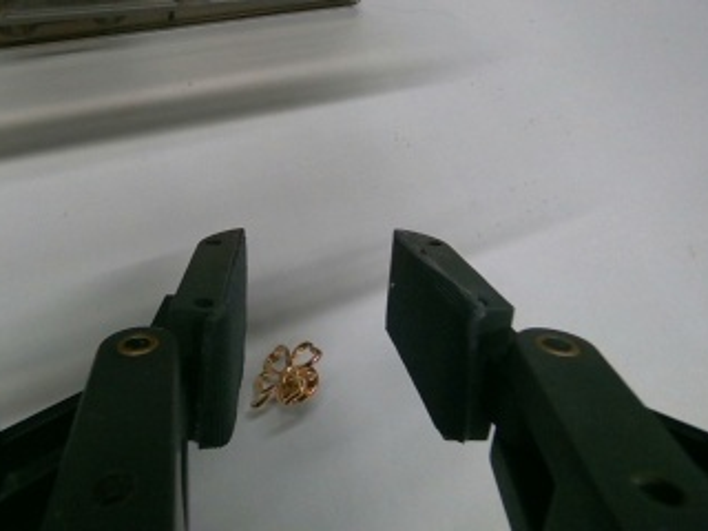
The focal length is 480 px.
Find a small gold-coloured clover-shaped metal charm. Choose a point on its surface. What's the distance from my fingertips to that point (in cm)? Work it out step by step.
Where the fingertips would meet: at (326, 297), depth ≈ 11.4 cm
Small gold-coloured clover-shaped metal charm: at (288, 377), depth ≈ 12.2 cm
Ahead = object depth − fingertip depth = 12.2 − 11.4 = 0.8 cm
Right of the fingertips ≈ -0.9 cm
Down from the fingertips ≈ 2.1 cm
Distance = √(ahead² + right² + down²) = √(0.8² + (-0.9)² + 2.1²) = 2.4 cm
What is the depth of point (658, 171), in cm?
20.2
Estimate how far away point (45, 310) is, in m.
0.118
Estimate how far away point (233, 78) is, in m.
0.163
